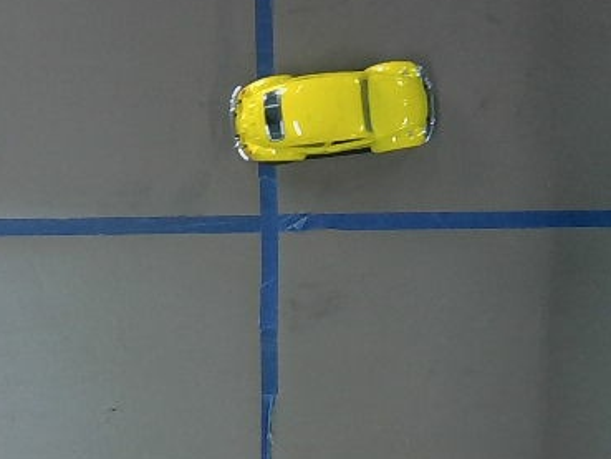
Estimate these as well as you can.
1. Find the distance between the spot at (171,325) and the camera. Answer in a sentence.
The camera is 0.449 m from the spot at (171,325).
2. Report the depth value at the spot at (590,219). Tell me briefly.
About 0.460 m from the camera.
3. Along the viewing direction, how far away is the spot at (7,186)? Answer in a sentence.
Its depth is about 0.441 m.
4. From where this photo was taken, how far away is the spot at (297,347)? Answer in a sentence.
I'd estimate 0.454 m.
